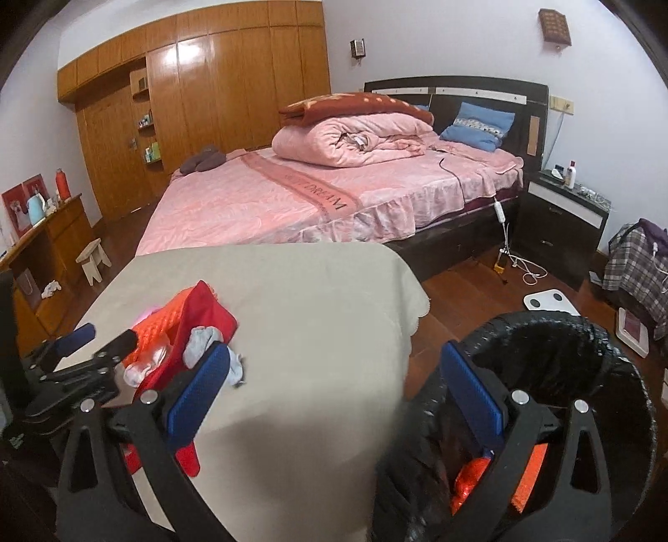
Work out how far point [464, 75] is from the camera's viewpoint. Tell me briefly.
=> Its depth is about 126.0 cm.
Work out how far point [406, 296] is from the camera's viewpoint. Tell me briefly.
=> Its depth is about 37.7 cm.
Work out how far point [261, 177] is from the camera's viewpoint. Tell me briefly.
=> Its depth is about 104.6 cm.
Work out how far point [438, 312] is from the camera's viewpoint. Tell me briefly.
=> Its depth is about 94.0 cm.
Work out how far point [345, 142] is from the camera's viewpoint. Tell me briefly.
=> Its depth is about 100.8 cm.
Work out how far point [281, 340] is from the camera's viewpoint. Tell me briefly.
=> Its depth is about 26.7 cm.
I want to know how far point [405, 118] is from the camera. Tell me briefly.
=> That's 104.0 cm.
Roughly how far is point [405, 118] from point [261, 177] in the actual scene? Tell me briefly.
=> My estimate is 74.1 cm.
